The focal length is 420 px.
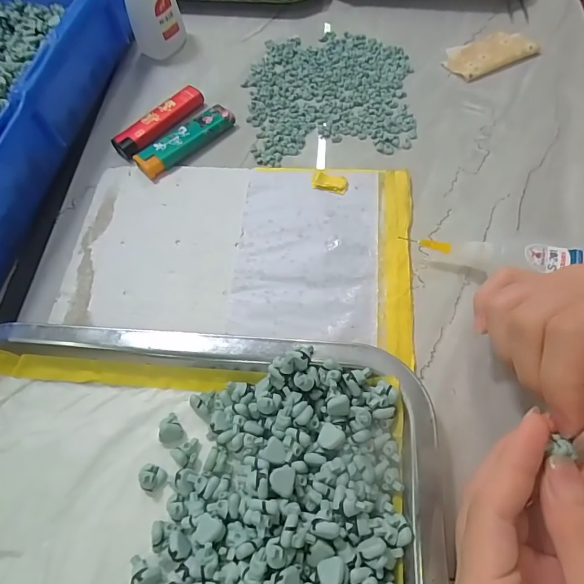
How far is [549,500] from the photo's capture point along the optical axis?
15.5cm

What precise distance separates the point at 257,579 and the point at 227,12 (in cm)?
44.3

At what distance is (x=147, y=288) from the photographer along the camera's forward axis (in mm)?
262

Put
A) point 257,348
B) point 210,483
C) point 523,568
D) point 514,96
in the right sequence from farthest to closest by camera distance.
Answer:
point 514,96 > point 257,348 > point 210,483 > point 523,568

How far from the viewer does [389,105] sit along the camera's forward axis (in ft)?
1.070

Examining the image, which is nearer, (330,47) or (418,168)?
(418,168)

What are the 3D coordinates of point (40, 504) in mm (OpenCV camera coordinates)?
(-125, 105, 209)

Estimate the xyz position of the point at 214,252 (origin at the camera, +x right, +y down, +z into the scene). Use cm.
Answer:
(-5.0, -2.5, 27.1)

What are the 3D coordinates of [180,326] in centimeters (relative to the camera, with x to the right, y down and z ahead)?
(-6.6, 2.0, 24.9)

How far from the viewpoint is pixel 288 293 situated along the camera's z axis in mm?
254

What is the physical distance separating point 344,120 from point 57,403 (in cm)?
27.1

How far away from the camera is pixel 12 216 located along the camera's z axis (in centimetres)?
28.3

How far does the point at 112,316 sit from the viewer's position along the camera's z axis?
0.255 m

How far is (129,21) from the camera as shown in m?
0.353

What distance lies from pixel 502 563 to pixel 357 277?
0.155 meters

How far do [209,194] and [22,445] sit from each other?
18.6 centimetres

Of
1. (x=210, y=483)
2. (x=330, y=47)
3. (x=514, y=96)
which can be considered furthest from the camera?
(x=330, y=47)

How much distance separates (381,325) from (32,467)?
0.201m

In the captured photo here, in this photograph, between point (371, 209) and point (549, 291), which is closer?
point (549, 291)

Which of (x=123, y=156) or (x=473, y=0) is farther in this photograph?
(x=473, y=0)

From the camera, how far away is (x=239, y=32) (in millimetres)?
383

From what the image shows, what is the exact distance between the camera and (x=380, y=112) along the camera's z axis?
0.322m

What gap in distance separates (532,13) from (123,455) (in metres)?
0.475
